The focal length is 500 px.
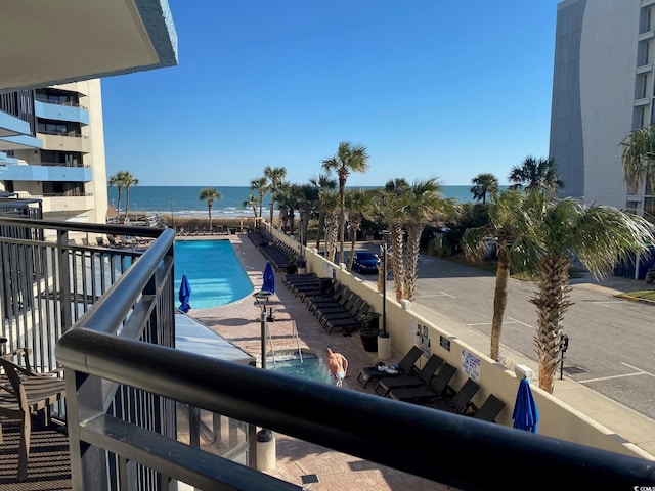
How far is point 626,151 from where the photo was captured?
21.4 meters

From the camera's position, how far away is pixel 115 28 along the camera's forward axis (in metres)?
2.64

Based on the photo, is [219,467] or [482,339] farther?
[482,339]

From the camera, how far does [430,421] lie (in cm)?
74

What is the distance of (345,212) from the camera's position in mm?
31938

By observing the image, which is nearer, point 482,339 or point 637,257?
point 482,339

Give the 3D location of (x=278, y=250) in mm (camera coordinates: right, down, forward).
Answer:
(-3651, 346, 37281)

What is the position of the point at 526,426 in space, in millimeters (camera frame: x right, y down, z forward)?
(3412, 3096, 8508)

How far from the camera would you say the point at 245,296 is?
25.2 metres

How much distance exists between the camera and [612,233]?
9859 millimetres

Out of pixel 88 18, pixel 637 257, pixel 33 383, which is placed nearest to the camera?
pixel 88 18

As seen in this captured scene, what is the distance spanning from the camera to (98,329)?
1127 millimetres

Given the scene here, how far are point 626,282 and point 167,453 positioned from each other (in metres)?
33.6

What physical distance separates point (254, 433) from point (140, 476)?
23.6 ft

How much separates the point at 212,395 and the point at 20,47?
323cm

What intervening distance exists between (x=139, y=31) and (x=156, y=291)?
58.2 inches

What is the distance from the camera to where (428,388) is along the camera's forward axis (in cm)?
1212

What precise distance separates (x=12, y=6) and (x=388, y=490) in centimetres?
831

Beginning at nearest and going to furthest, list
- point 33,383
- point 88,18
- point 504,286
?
point 88,18, point 33,383, point 504,286

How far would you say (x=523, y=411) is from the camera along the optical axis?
8594 mm

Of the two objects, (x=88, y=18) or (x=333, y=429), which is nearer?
(x=333, y=429)

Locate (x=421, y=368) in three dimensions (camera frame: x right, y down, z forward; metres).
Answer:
(2.57, 3.39, 13.63)

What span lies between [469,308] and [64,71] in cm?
2073
